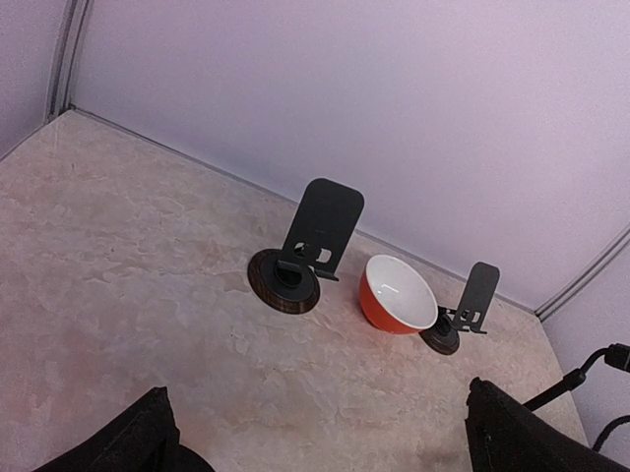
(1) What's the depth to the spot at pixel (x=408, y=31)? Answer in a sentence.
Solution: Measured from the camera, the spot at pixel (x=408, y=31) is 16 in away.
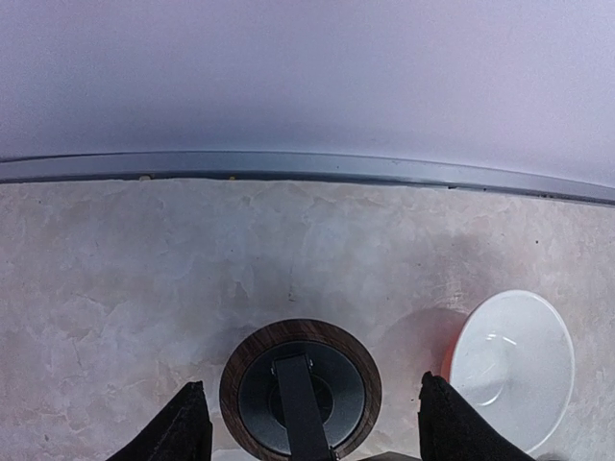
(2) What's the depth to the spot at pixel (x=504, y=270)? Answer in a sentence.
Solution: Measured from the camera, the spot at pixel (x=504, y=270) is 11 in away.
